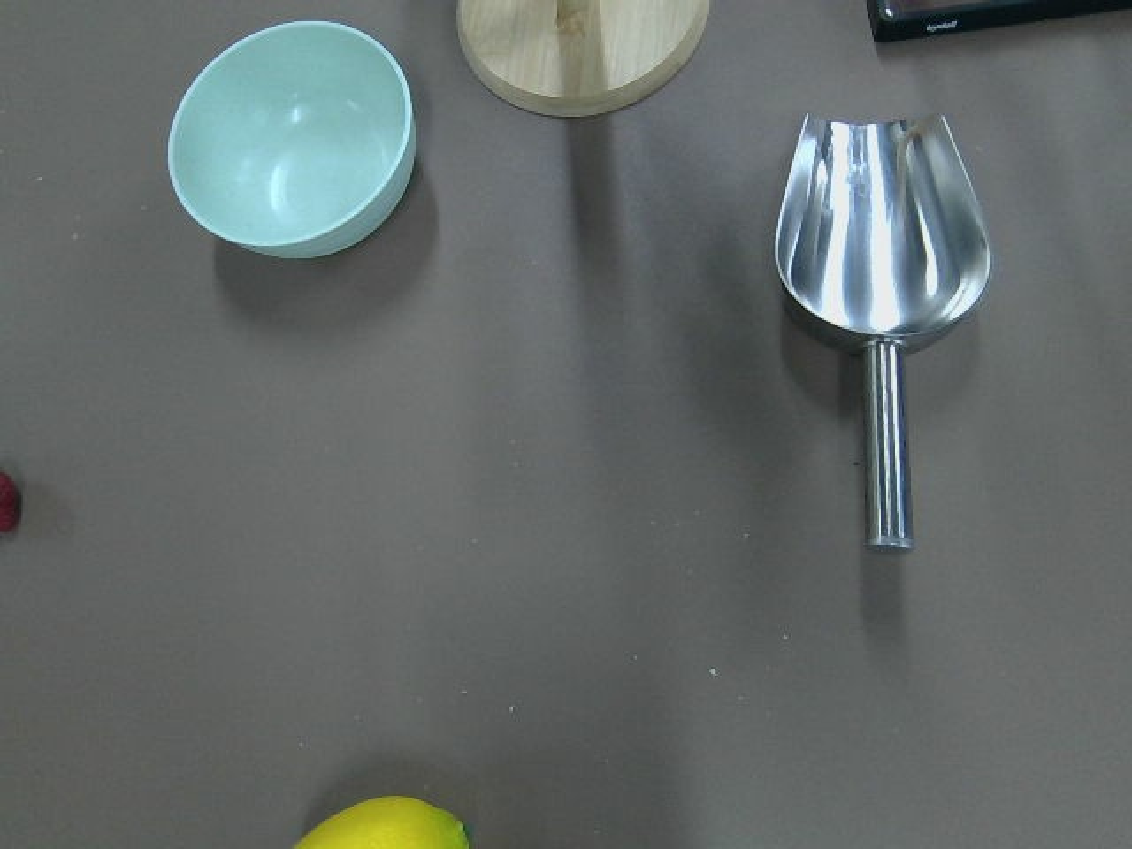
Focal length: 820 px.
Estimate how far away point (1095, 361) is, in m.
0.391
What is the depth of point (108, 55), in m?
0.531
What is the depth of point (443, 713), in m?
0.395
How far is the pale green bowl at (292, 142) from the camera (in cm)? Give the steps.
Actual span ≈ 13.6 cm
Opposite edges: (168, 140), (416, 140)
Span in the image = 416 − 168 = 248 px
Depth = focal length × actual span / span in the image = 820 × 13.6 / 248 = 45.0 cm
